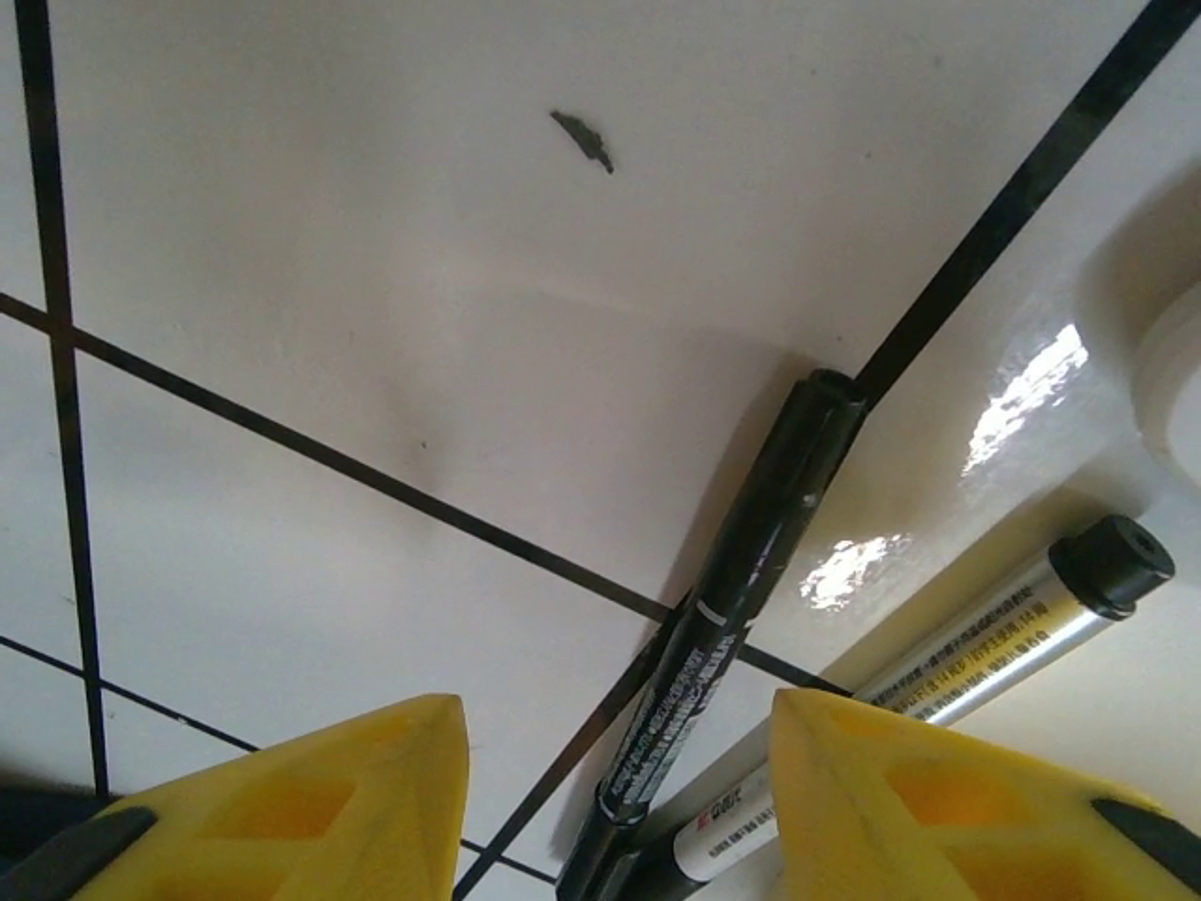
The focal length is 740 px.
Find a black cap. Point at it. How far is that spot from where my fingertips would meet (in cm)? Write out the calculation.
Where the fingertips would meet: at (616, 732), depth: about 9.3 cm
Black cap: at (1115, 562), depth: about 8.1 cm
Forward = object depth - fingertip depth = 8.1 - 9.3 = -1.2 cm
Right of the fingertips: about 5.5 cm
Down from the fingertips: about -2.3 cm
Total distance = sqrt(forward^2 + right^2 + down^2) = sqrt((-1.2)^2 + 5.5^2 + (-2.3)^2) = 6.1 cm
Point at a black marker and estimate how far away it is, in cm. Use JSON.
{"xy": [807, 445], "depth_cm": 8.2}
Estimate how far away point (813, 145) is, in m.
0.070
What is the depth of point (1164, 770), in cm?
10.8
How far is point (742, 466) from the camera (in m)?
0.093
